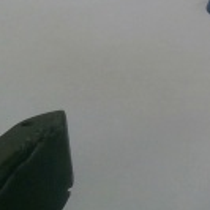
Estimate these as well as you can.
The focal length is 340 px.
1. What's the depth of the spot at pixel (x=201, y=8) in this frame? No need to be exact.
29cm
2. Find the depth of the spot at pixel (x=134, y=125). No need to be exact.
20cm
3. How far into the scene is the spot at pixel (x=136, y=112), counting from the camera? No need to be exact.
21cm
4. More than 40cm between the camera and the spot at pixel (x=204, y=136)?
no
